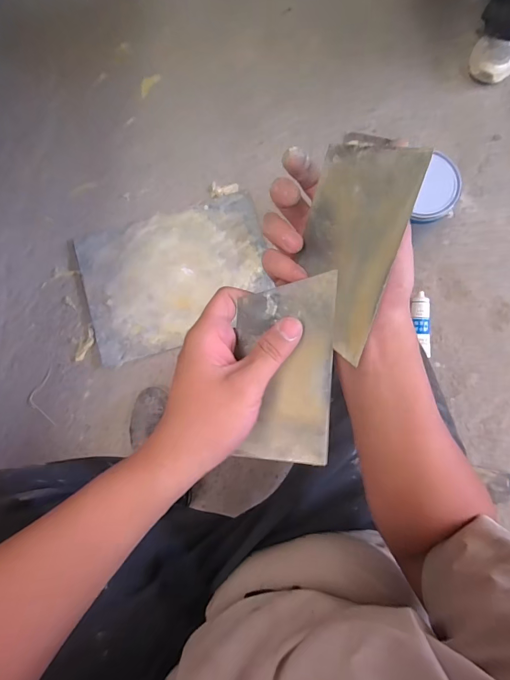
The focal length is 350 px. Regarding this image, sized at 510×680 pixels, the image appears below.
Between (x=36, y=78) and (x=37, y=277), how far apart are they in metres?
0.51

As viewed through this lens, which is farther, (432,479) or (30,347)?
(30,347)

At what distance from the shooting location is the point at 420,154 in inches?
8.85

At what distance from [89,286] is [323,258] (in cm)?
76.3

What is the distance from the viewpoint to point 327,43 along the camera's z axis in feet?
3.08

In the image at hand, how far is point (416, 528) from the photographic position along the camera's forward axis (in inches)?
12.77

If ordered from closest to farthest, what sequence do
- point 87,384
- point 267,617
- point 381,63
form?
1. point 267,617
2. point 87,384
3. point 381,63

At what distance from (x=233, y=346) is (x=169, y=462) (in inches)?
3.66

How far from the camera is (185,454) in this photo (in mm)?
234

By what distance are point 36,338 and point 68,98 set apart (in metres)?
0.62

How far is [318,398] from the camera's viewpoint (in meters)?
0.27

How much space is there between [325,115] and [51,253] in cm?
79.0

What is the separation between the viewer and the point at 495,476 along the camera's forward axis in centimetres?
80.8

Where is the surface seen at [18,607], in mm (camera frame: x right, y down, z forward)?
(-141, 160, 212)

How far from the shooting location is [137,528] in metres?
0.24

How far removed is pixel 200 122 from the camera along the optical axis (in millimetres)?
942

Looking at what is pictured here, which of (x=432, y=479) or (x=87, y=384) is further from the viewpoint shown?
(x=87, y=384)

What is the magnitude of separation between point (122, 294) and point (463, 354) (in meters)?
0.83

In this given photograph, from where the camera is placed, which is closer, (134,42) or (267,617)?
(267,617)

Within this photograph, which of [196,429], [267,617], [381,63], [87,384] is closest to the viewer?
[196,429]

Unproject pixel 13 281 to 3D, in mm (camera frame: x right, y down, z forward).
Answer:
(-619, -150, 907)

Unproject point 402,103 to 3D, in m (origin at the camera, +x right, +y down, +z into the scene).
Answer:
(0.384, -0.618, 0.926)

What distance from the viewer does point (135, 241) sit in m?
0.88
